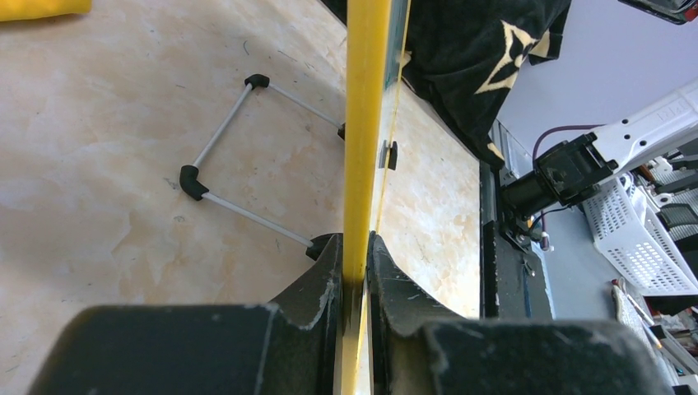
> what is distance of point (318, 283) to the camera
approximately 9.7 cm
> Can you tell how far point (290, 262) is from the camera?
approximately 25.9 cm
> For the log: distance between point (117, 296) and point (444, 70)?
approximately 53.1 cm
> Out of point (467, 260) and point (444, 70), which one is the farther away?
point (444, 70)
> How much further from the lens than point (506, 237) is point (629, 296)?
approximately 24.0 cm
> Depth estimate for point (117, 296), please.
approximately 18.0 cm
